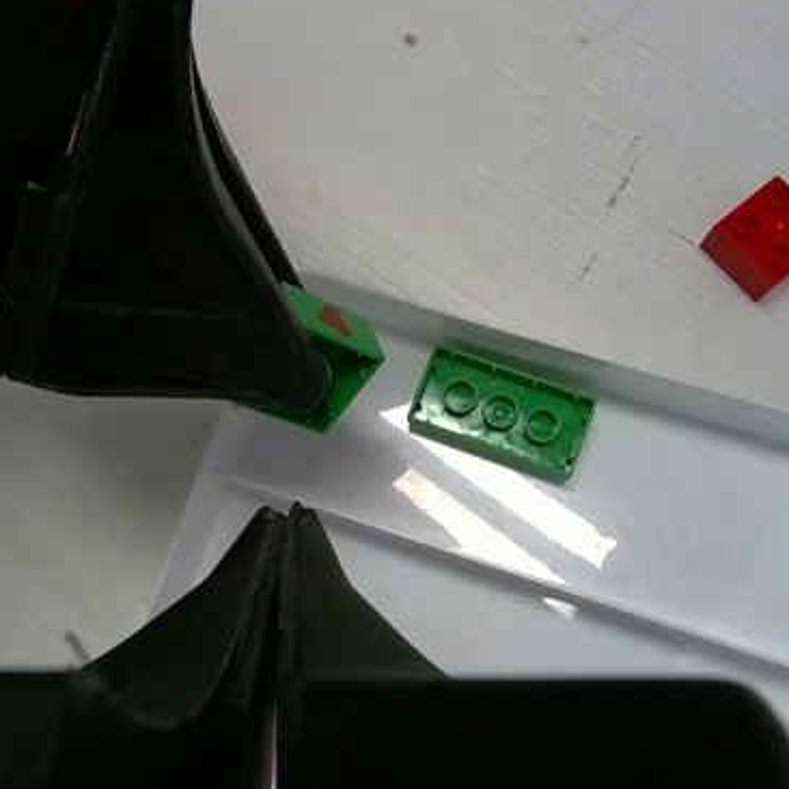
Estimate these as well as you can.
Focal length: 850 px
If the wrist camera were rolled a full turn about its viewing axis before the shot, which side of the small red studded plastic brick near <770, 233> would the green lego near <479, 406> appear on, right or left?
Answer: left
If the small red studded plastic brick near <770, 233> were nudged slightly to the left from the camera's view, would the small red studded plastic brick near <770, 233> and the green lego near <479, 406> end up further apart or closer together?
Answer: closer together
